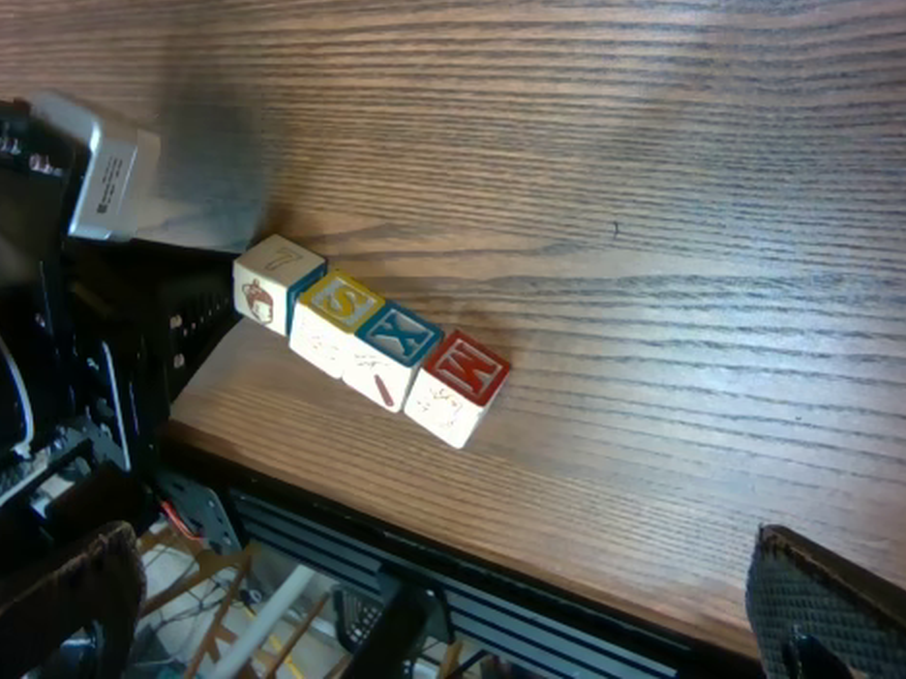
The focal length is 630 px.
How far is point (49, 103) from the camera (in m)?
0.201
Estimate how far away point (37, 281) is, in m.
0.212
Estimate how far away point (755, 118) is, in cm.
17.2
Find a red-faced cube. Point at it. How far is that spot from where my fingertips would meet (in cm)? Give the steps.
Where the fingertips would meet: at (440, 558), depth ≈ 9.5 cm
Red-faced cube: at (457, 385), depth ≈ 25.1 cm
Ahead = object depth − fingertip depth = 25.1 − 9.5 = 15.6 cm
Right of the fingertips ≈ 0.7 cm
Down from the fingertips ≈ -1.2 cm
Total distance = √(ahead² + right² + down²) = √(15.6² + 0.7² + (-1.2)²) = 15.7 cm
